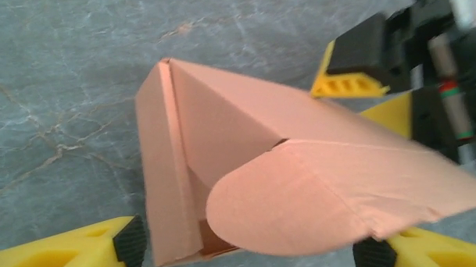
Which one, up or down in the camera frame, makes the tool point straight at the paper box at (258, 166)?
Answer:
Up
